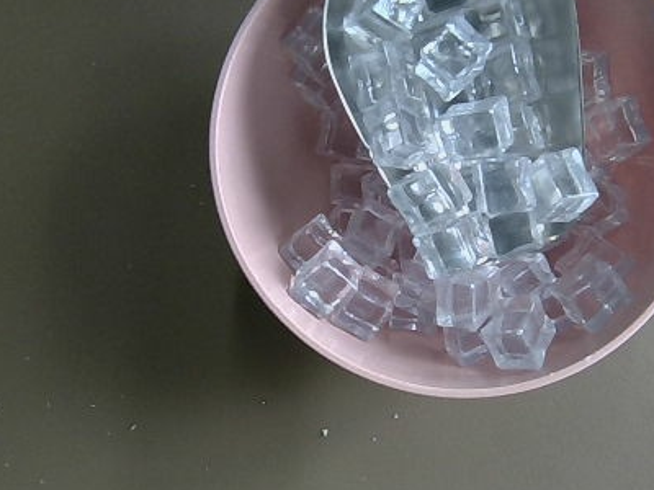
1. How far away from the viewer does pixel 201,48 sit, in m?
The camera is 0.408 m from pixel 201,48.
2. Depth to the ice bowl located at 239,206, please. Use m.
0.313 m from the camera.
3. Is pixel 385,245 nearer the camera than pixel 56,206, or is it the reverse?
Looks like pixel 385,245.
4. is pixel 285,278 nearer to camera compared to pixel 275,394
Yes.
